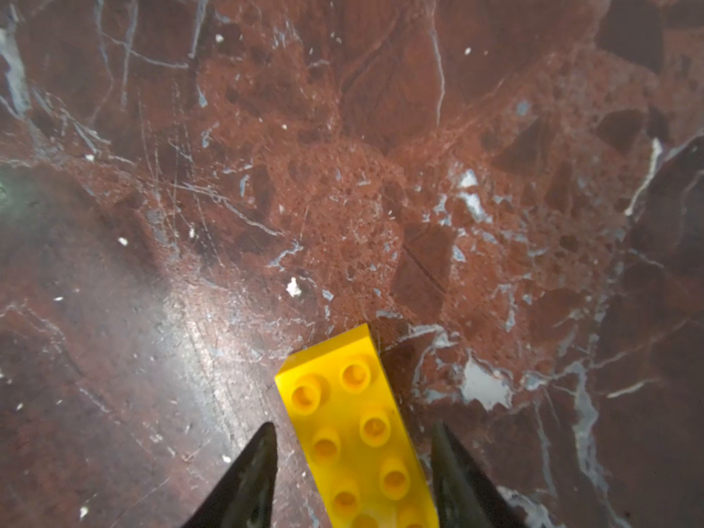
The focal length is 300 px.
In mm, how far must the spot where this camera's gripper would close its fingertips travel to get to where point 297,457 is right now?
31

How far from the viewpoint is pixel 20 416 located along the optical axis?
0.367 ft

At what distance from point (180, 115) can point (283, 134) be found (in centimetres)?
3.8

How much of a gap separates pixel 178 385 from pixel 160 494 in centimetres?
4.0

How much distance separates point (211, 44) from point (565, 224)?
141mm

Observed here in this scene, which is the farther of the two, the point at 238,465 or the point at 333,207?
the point at 333,207

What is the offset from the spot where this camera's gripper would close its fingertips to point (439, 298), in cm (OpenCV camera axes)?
(3.1, -3.9, 1.4)

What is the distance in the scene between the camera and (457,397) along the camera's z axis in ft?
0.361

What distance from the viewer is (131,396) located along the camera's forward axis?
111 millimetres

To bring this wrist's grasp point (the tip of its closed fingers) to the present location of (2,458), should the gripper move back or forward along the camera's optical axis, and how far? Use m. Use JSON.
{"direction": "forward", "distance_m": 0.017}

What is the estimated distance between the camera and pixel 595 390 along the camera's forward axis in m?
0.109

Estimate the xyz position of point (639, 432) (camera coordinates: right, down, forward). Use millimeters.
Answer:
(107, 58, 110)

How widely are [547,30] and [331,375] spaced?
0.439ft

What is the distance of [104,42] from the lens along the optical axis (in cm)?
10.7

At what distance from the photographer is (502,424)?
11.0cm

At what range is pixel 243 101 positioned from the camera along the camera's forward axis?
108 mm

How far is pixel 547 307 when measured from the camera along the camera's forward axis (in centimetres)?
10.9

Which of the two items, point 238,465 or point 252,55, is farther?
point 252,55

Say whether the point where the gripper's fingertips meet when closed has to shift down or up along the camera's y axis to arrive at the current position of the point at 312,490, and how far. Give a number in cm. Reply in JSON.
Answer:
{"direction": "down", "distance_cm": 2.9}

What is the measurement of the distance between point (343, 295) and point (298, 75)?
76 millimetres

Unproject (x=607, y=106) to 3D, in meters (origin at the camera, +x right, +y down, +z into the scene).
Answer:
(0.091, -0.052, 0.106)

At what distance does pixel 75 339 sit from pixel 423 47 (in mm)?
162

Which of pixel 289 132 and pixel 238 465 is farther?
pixel 289 132

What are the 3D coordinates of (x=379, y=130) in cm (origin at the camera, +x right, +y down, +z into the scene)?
(1.0, -4.5, 10.7)

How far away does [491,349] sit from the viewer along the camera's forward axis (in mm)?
109
